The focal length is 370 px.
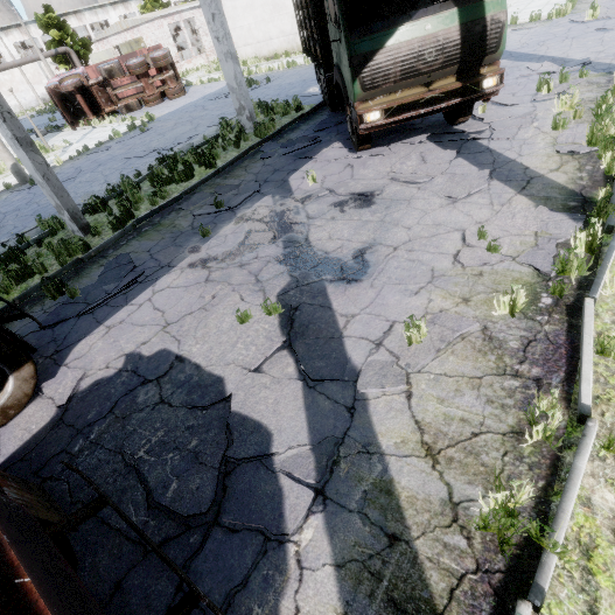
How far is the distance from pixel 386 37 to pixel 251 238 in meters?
4.37

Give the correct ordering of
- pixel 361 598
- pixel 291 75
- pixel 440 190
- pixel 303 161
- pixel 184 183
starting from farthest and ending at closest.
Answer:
pixel 291 75, pixel 184 183, pixel 303 161, pixel 440 190, pixel 361 598

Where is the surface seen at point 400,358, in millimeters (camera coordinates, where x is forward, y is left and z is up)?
(4201, -1037, -566)

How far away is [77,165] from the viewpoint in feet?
53.6

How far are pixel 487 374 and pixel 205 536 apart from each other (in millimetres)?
3028

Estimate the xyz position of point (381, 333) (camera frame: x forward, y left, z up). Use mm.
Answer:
(4553, -887, -304)

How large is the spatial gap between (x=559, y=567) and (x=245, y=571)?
7.34ft

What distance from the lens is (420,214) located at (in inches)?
250

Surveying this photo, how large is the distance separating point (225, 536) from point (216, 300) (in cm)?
341

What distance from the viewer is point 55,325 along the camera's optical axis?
21.4ft

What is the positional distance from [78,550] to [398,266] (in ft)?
15.9

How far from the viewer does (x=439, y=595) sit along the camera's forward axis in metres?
2.64

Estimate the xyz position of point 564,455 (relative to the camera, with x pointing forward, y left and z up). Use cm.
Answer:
(302, -203, -117)

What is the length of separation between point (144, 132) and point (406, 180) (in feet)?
53.1

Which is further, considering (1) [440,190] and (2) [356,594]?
(1) [440,190]

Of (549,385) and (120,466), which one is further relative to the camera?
(120,466)

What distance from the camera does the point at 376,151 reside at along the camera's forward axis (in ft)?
29.0

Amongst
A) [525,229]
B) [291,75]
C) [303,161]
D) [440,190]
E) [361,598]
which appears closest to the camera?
[361,598]

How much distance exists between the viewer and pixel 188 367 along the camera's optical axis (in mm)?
4921

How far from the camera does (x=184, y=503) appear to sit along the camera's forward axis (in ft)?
11.3

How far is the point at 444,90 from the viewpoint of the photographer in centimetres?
705

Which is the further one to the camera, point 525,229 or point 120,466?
point 525,229

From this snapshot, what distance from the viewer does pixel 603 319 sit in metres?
3.95
